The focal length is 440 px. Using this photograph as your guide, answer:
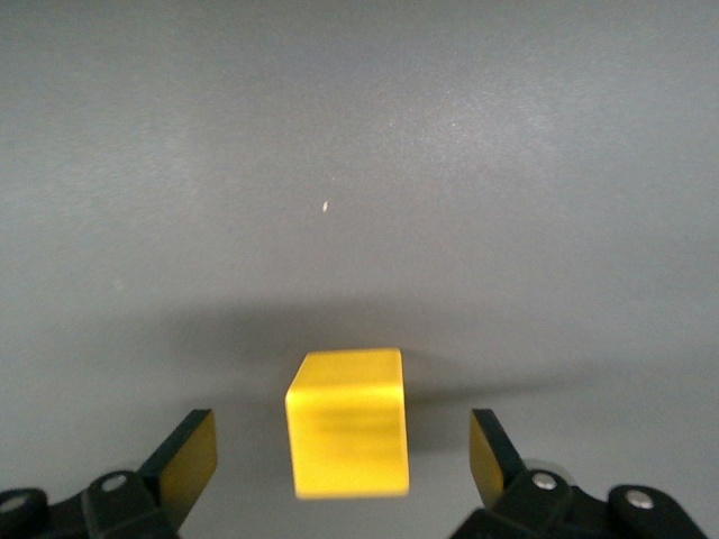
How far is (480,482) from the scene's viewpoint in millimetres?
136

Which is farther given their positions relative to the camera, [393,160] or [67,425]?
[67,425]

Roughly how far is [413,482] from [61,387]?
20.3 centimetres

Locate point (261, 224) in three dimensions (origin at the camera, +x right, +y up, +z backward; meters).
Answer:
(-0.052, 0.024, -0.223)

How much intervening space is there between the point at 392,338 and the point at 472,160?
0.325 ft

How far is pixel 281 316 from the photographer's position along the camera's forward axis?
0.229 meters

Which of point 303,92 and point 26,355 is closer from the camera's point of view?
point 303,92

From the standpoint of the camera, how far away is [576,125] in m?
0.210

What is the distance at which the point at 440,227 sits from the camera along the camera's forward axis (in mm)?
219

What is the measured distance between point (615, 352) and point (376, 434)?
136mm

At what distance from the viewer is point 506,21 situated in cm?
20.5

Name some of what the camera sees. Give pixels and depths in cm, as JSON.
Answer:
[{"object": "block", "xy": [346, 439], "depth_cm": 17.9}]

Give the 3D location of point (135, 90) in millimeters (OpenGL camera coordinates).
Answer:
(-114, 91, -216)

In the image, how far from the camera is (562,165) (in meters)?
0.213

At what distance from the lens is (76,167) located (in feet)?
0.731

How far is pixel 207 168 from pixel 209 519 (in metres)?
0.197

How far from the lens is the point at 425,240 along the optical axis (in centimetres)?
22.1
